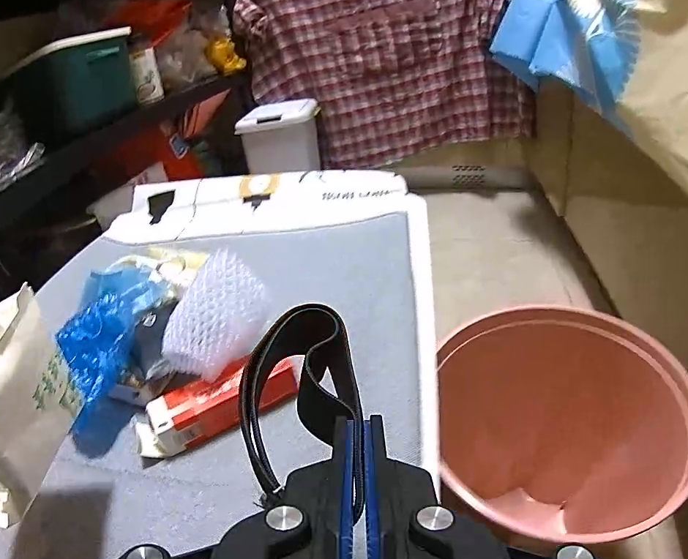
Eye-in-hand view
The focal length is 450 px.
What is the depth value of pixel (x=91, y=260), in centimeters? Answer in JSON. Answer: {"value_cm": 53.2}
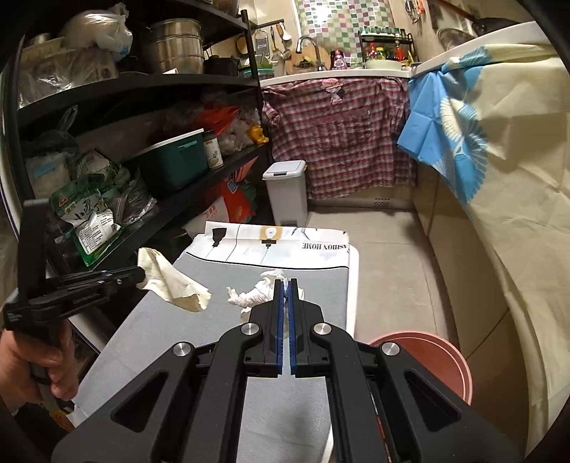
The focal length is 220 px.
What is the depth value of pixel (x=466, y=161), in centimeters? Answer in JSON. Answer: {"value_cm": 35.3}
